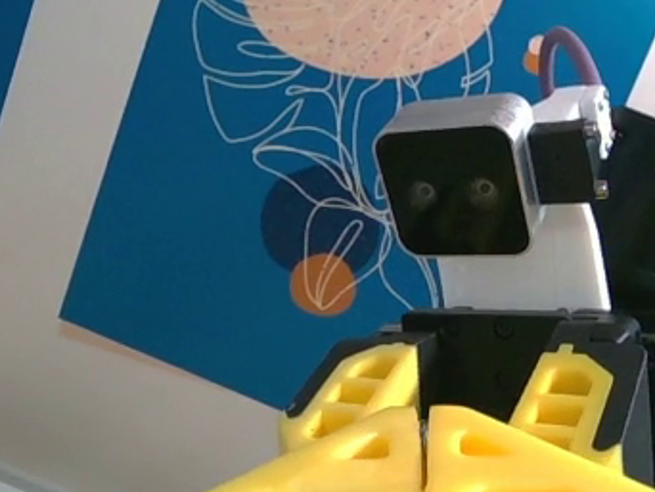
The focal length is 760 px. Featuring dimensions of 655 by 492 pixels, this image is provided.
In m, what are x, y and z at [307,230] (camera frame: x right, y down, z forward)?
(-0.017, -0.015, 0.700)

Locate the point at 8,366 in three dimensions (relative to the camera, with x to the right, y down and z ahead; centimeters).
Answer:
(-31.1, 11.6, 79.3)

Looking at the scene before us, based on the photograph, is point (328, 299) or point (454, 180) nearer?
point (454, 180)

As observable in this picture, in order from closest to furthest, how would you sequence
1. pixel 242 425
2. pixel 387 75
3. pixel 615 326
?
pixel 615 326 < pixel 387 75 < pixel 242 425

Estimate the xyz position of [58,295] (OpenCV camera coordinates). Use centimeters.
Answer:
(-25.6, 4.6, 76.4)

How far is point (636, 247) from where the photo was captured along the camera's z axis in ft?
0.857

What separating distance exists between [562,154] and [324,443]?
0.131 metres

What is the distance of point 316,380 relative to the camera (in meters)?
0.205

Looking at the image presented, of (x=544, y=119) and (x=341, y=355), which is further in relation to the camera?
(x=341, y=355)

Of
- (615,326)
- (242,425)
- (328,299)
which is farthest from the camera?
(242,425)

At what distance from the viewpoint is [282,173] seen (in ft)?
2.267

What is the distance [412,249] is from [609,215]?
0.087 m

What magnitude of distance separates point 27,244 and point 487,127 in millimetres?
653

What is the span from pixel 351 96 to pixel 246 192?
13.2cm

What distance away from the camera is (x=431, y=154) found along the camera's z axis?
0.204 m

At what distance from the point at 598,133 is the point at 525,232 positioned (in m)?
0.033

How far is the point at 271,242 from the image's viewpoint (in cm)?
70.9

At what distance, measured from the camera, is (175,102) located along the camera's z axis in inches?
27.33

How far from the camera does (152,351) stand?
76.0cm

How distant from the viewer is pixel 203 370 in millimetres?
755

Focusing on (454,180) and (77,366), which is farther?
(77,366)

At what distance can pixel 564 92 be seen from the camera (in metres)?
0.203

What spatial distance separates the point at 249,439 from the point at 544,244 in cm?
60.2
